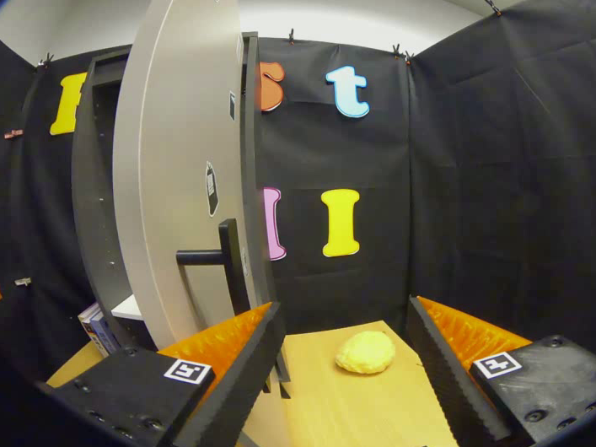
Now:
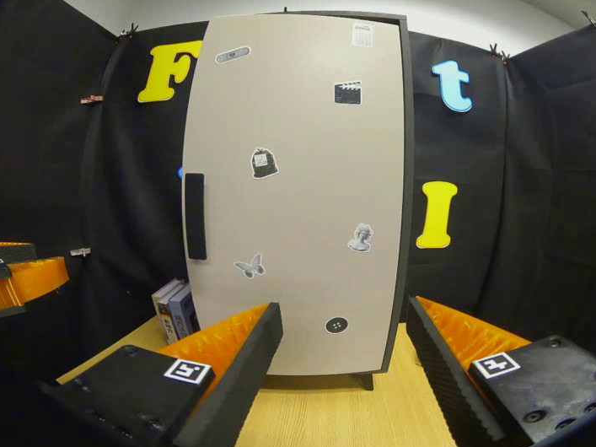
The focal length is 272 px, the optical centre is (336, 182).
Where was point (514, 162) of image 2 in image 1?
[420, 162]
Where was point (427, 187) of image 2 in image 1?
[327, 196]
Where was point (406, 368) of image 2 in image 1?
[324, 373]
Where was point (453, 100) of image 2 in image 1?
[347, 106]
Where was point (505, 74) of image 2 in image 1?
[407, 74]
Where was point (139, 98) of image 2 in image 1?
[51, 130]
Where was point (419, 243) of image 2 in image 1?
[326, 252]
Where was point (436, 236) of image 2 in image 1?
[343, 243]
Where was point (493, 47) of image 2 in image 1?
[396, 48]
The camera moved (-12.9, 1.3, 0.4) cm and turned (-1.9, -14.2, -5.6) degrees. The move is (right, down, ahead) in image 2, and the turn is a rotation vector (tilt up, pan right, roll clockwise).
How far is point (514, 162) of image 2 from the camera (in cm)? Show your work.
Match in image 1: (420, 162)
Lens distortion: too large to triangulate
Estimated depth ≈ 94.1 cm
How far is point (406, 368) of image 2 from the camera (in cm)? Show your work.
Match in image 1: (324, 373)
Lens distortion: too large to triangulate
Estimated depth ≈ 53.3 cm
